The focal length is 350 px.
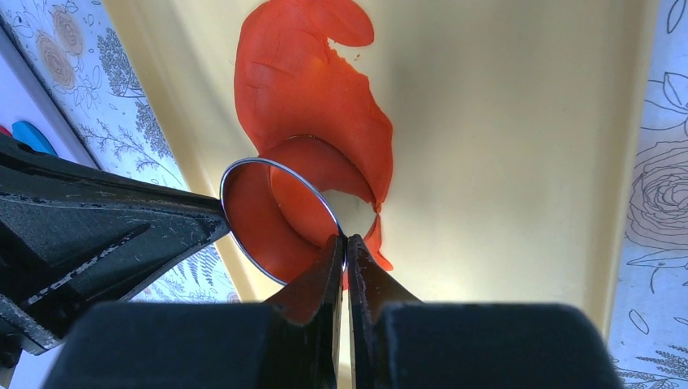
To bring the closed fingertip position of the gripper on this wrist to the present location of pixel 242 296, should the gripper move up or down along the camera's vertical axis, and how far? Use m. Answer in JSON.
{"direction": "down", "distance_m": 0.055}

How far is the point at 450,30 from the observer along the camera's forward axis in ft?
0.387

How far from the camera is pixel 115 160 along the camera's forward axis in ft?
0.927

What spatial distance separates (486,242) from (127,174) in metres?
0.277

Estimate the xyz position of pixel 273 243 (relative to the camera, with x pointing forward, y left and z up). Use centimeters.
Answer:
(19.1, 4.0, -2.4)

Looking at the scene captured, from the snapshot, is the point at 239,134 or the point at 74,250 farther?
the point at 239,134

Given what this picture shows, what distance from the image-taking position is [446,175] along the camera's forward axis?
0.476 feet

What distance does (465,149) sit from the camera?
0.136m

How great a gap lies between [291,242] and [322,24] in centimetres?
11.1

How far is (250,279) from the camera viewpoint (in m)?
0.264

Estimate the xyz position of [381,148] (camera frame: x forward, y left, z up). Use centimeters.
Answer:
(15.3, -1.5, 2.2)

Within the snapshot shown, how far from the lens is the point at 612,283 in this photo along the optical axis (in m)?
0.133

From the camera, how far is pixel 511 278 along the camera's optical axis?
15.4 centimetres

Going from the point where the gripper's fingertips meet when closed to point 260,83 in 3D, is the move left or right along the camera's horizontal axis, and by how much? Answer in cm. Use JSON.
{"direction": "left", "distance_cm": 4.1}

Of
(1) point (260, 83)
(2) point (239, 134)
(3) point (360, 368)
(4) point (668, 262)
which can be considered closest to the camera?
(3) point (360, 368)

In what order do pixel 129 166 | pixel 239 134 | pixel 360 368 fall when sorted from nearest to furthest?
pixel 360 368 < pixel 239 134 < pixel 129 166

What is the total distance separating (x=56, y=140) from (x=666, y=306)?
43.6 centimetres

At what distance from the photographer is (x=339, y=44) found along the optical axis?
14.0 cm

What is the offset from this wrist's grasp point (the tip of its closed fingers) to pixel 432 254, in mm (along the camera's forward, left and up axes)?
(19, -42, -8)

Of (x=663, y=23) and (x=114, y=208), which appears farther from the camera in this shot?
(x=114, y=208)

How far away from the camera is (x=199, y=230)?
165 mm

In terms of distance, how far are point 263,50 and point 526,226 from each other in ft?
0.443

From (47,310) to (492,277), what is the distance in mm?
184

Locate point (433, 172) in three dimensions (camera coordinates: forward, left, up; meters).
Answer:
(0.147, -0.036, 0.011)

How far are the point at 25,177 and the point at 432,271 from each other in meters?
0.171

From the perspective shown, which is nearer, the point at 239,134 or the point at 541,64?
the point at 541,64

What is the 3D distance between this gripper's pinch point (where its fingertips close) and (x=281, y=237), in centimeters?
5.7
